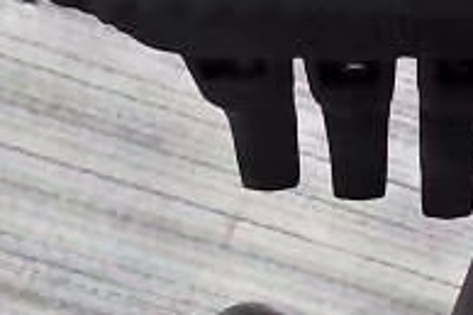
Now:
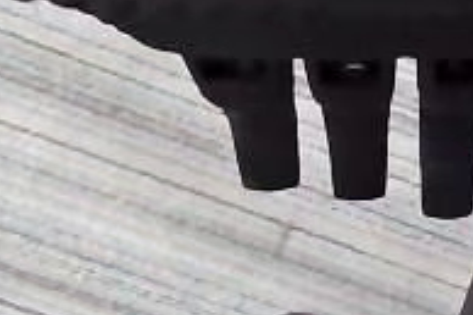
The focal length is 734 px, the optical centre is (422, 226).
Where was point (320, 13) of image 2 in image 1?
on the gripper
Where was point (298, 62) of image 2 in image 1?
on the gripper
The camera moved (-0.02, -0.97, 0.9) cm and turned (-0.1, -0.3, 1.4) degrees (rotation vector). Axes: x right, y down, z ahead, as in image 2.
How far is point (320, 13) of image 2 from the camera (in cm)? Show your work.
Match in image 1: it moves with the camera, so can't triangulate
Depth ≈ 6.4 cm
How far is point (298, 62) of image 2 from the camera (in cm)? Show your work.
Match in image 1: it moves with the camera, so can't triangulate
Depth ≈ 6.9 cm
